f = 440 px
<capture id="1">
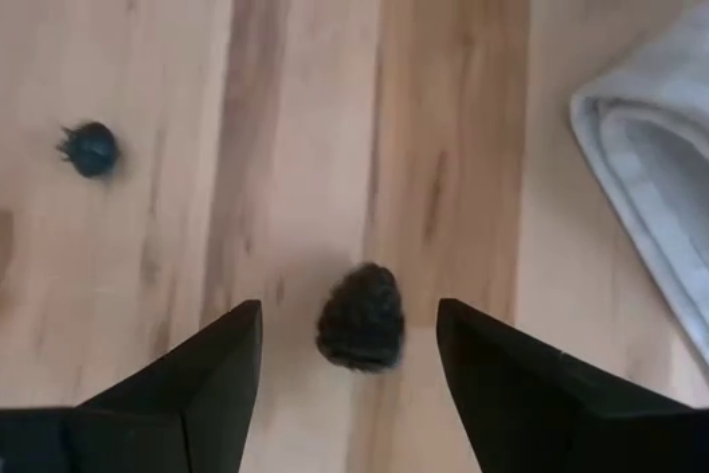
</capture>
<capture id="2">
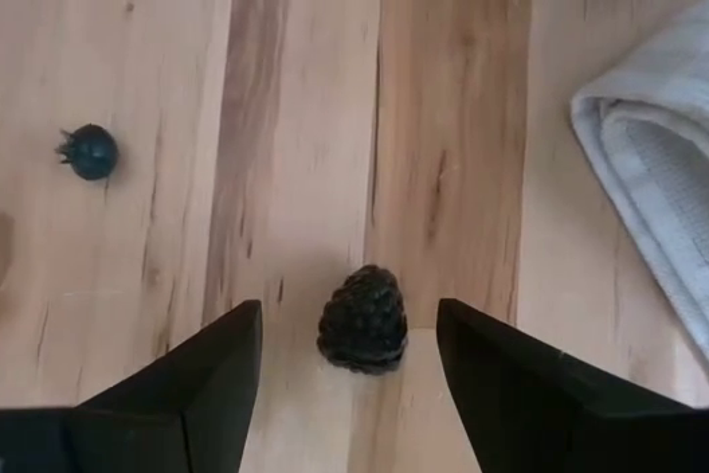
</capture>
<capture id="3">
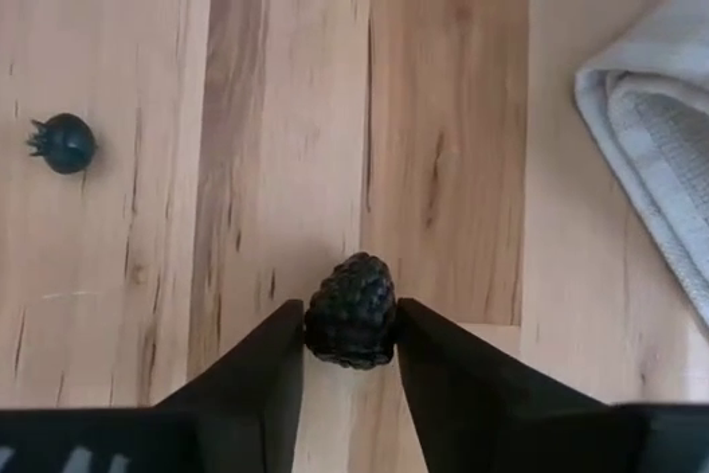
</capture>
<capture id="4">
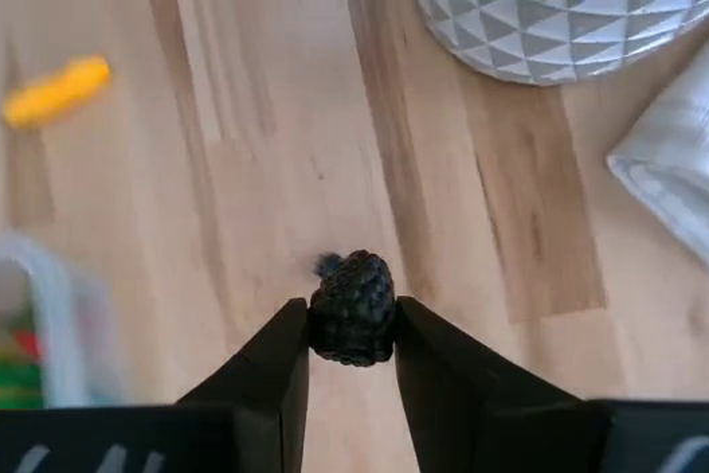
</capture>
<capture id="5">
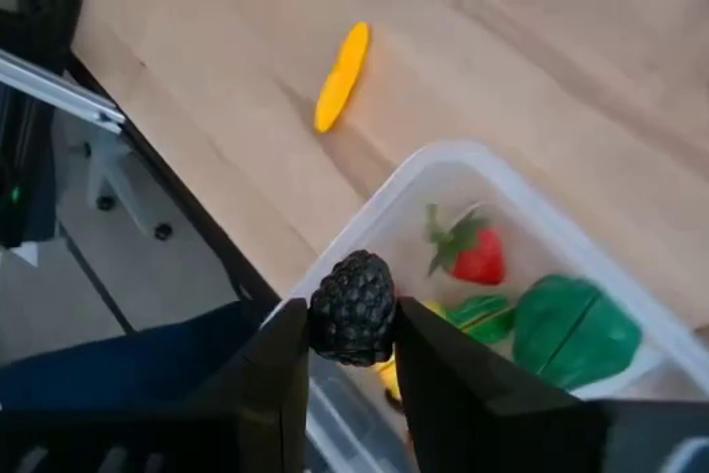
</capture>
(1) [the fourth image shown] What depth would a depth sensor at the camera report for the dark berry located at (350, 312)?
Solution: approximately 0.097 metres
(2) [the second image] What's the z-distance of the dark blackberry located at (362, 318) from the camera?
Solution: approximately 0.105 metres
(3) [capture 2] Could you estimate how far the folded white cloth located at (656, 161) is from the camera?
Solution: approximately 0.112 metres
